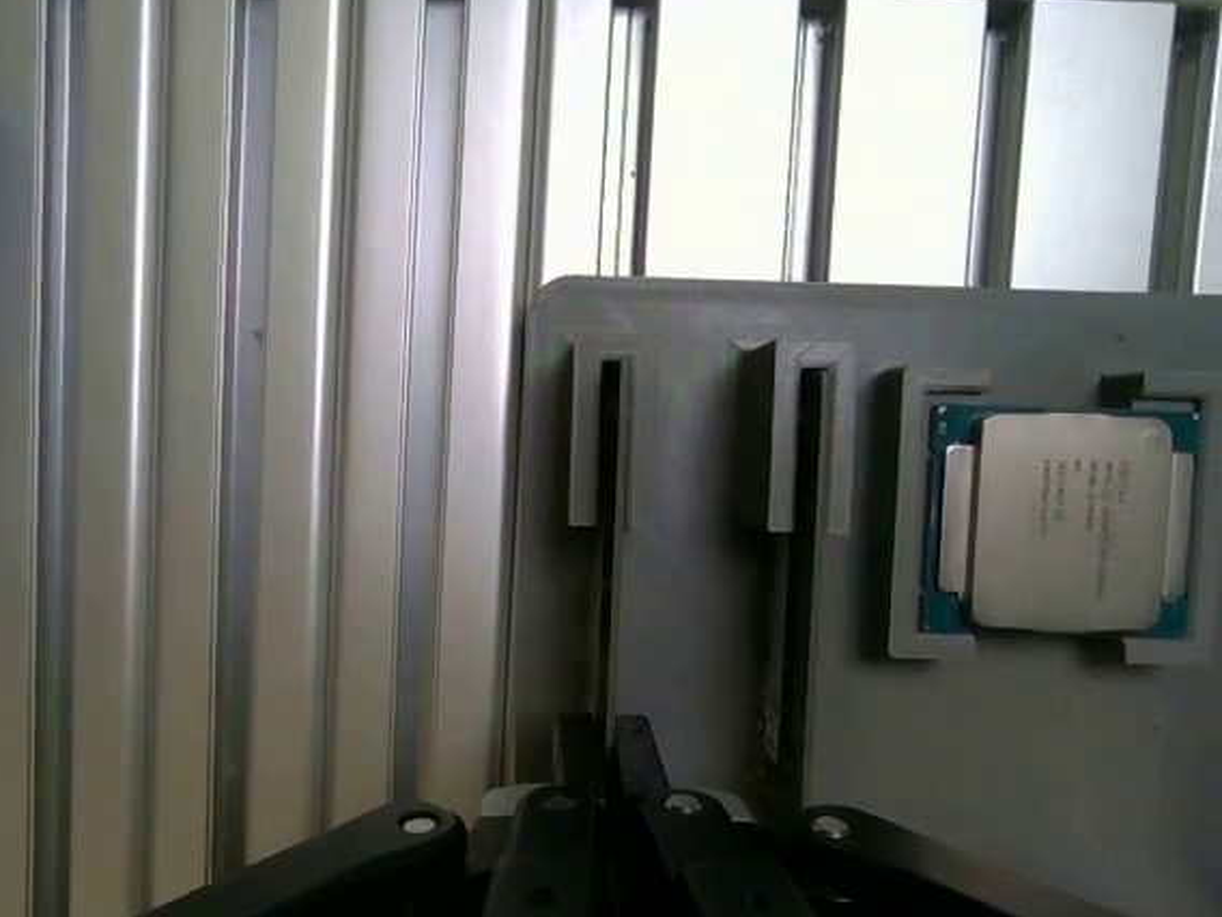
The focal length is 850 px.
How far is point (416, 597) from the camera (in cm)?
18.6
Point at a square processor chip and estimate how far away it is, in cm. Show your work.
Pixel: (1061, 509)
Edges: (929, 518), (1185, 524)
Span in the image = sqrt((1185 - 929)**2 + (524 - 518)**2) = 256 px
Real span ~ 5.0 cm
Depth = focal length * real span / span in the image = 850 * 5.0 / 256 = 16.6 cm
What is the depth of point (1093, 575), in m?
0.16
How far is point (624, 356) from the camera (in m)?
0.15
